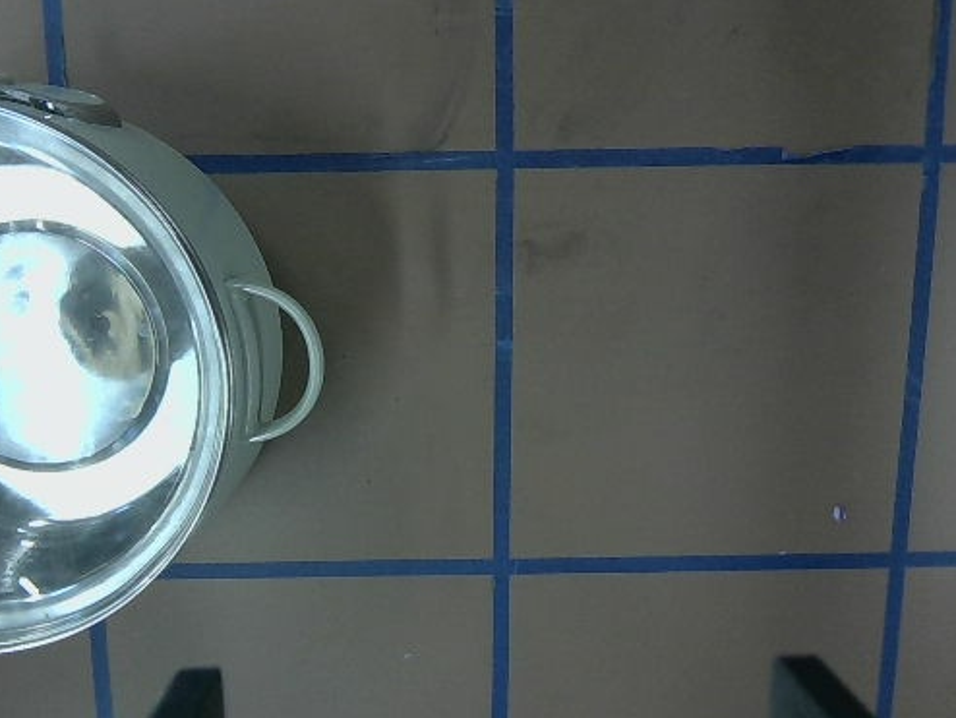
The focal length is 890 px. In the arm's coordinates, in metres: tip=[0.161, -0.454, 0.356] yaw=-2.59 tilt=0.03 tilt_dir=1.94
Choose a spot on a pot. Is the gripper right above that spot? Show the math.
Pot: pixel (43, 324)
Going straight down, the gripper lands at: (450, 374)
Gap right in the image ≈ -0.195 m
Gap up in the image ≈ 0.039 m
Image right, in the arm's axes = (cos(yaw), sin(yaw)) = (cos(-2.59), sin(-2.59)) = (-0.852, -0.524)
Image up, in the arm's axes = (-sin(yaw), cos(yaw)) = (0.524, -0.852)
Move = gap right * image right + gap up * image up = -0.195 * (-0.852, -0.524) + 0.039 * (0.524, -0.852) = (0.187, 0.069) m
Target = tip + move = (0.161, -0.454) + (0.187, 0.069) = (0.348, -0.385) m
Length of the move = sqrt(0.187^2 + 0.069^2) = 0.199 m
Lined up (within 0.02 m)? 0.199 >= 0.02, so no
